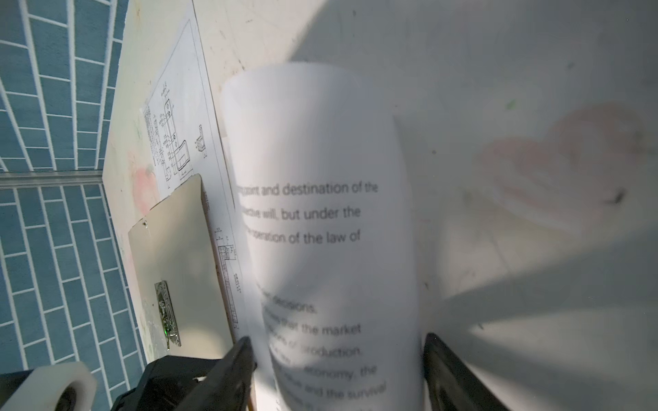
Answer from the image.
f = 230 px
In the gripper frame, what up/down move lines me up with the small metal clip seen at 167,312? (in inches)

Go 8.4 in down.

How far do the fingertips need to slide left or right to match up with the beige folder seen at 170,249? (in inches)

8.9 in to the left or so.

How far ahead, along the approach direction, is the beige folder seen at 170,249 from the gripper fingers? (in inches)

8.2 in more.

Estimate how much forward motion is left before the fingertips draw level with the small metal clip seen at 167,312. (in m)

0.208 m forward.

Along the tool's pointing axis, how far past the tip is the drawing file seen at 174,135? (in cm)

Something like 21.3 cm.

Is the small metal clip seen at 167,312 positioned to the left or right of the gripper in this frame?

Left, judging by the image.

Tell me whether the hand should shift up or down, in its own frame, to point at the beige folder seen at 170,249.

Shift down.

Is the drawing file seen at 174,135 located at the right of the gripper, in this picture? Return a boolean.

false

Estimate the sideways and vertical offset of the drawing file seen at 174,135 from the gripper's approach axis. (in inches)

The gripper should go 7.1 in to the left and 1.8 in up.

